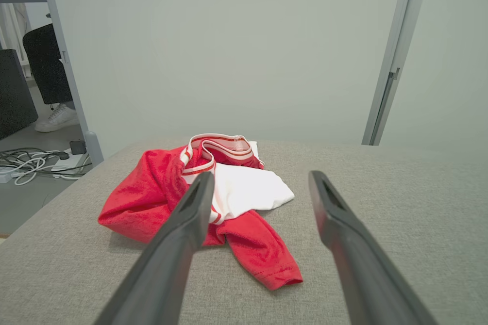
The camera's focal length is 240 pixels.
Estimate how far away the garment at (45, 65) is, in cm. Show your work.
True size ≈ 41.5 cm
Opposite edges: (36, 29), (56, 103)
Size in pixels = √((56 − 36)² + (103 − 29)²) = 77 px
Depth = focal length × true size / size in pixels = 240 × 41.5 / 77 = 129.4 cm
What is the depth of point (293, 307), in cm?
19.7
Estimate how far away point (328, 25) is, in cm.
66.9
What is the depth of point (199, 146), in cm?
29.8
